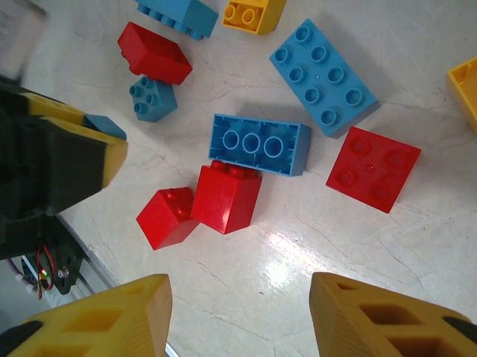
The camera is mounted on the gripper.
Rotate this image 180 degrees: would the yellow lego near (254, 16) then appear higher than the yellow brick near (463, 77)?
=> No.
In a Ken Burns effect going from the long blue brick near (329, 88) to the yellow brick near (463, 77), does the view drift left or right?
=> Right.
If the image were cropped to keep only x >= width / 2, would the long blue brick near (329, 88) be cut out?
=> No.
